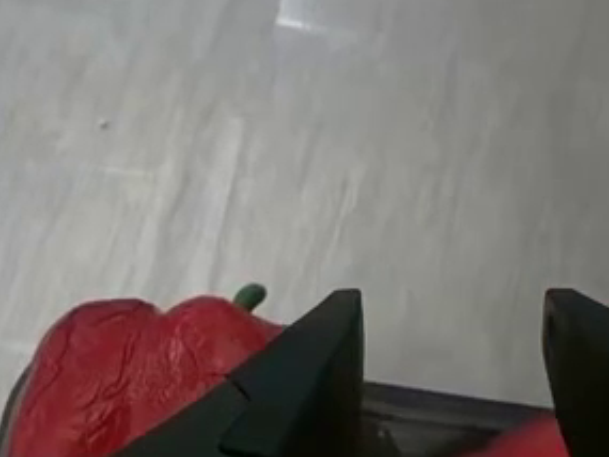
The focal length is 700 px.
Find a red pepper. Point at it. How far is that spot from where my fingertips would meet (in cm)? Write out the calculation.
Where the fingertips would meet: pixel (454, 333), depth: about 11.0 cm
Red pepper: pixel (131, 361), depth: about 14.4 cm
Ahead = object depth - fingertip depth = 14.4 - 11.0 = 3.4 cm
Right of the fingertips: about -6.4 cm
Down from the fingertips: about 1.2 cm
Distance = sqrt(ahead^2 + right^2 + down^2) = sqrt(3.4^2 + (-6.4)^2 + 1.2^2) = 7.3 cm
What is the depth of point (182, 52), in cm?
29.0
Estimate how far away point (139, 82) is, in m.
0.284
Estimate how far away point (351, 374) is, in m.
0.088
